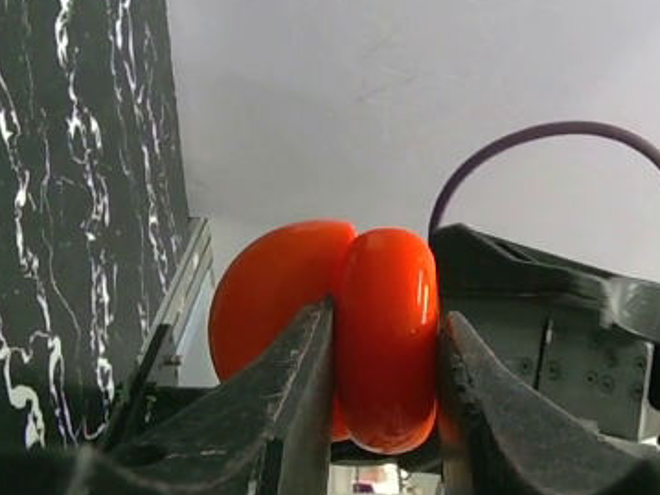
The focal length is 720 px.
- How far does the point at (x=219, y=74) lie from the point of view of this shot? Answer in a sentence.
- The point at (x=219, y=74) has a depth from the camera of 73.2 centimetres.
- How far away from the viewer does the point at (x=129, y=41) sit? Answer in a sentence.
- The range from the camera to the point at (x=129, y=41) is 56.4 centimetres.
- Under 17 centimetres from the camera, the point at (x=462, y=262)? (yes/no)
- No
- Compared to the point at (x=28, y=396), how much farther from the lens is the point at (x=289, y=133)? Answer in a sentence.
- The depth of the point at (x=289, y=133) exceeds that of the point at (x=28, y=396) by 35.9 centimetres.
- Need depth of the point at (x=403, y=89) from the camera. Answer in a sentence.
- Along the camera's viewing axis, the point at (x=403, y=89) is 73.2 centimetres out.
- What's the camera's distance to the point at (x=293, y=133)? Answer in a sentence.
- Relative to the camera, the point at (x=293, y=133) sits at a depth of 76.2 centimetres.
- The point at (x=28, y=396) and the point at (x=293, y=133): distance? Answer in a sentence.
- The point at (x=293, y=133) lies at a distance from the point at (x=28, y=396) of about 42.9 centimetres.
